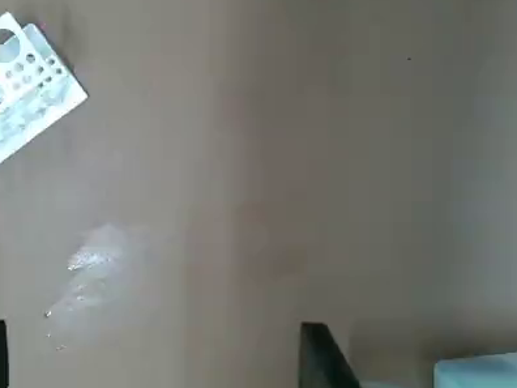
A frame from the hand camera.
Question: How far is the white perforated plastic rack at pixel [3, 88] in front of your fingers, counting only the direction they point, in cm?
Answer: 32.6cm

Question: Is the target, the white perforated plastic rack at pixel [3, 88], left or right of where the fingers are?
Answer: Left

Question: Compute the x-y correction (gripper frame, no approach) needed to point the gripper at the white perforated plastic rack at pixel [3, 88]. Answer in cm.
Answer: 16.6cm to the left, then 8.3cm up

